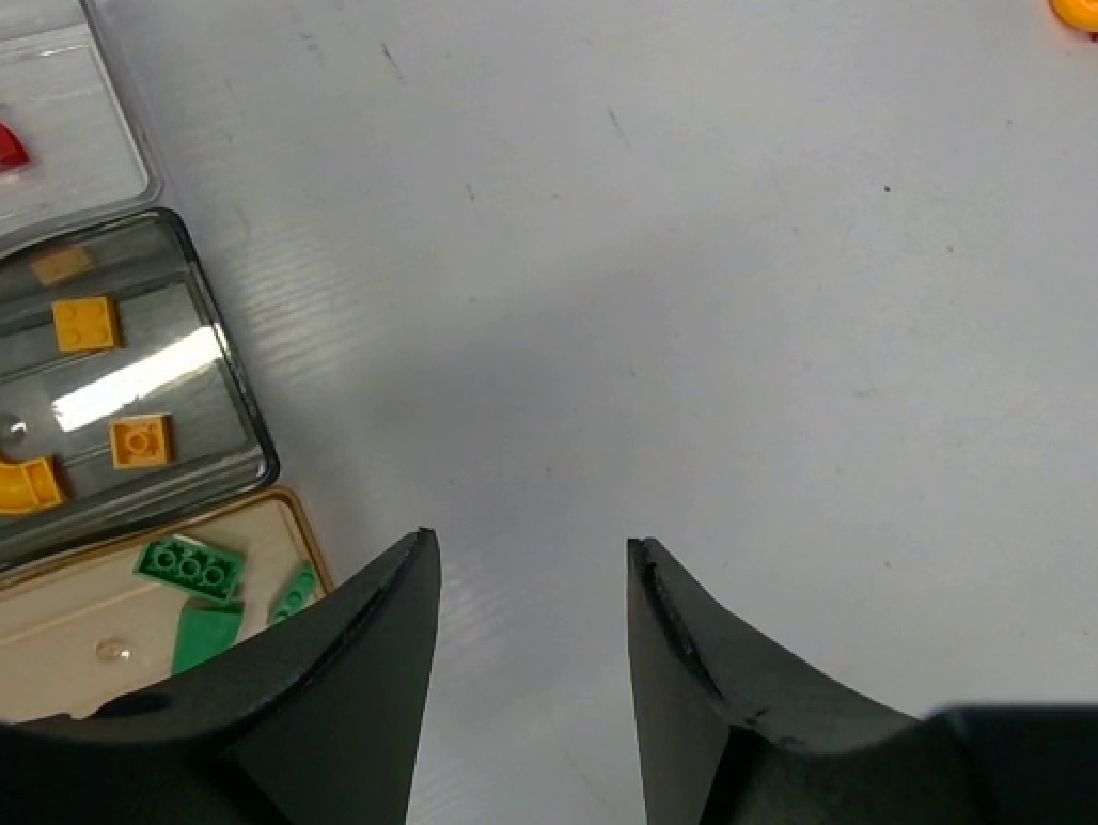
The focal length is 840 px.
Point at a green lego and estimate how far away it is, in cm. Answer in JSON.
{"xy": [184, 565], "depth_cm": 28.1}
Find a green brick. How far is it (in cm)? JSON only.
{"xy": [208, 629], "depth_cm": 27.8}
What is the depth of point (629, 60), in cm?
31.9
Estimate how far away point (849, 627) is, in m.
0.369
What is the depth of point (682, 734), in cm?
9.1
